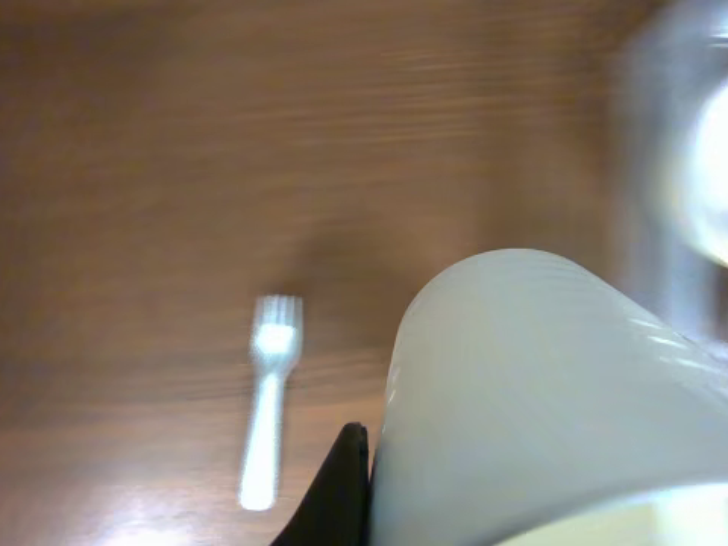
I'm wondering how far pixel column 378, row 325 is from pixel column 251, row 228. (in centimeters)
10.9
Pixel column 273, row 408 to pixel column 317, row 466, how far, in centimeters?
5.4
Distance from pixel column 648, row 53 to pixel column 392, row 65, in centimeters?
16.4
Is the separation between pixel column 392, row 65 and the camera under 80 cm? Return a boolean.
True
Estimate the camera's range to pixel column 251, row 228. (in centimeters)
33.6
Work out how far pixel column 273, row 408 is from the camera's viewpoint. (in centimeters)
34.8
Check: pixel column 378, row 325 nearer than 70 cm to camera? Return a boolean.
True
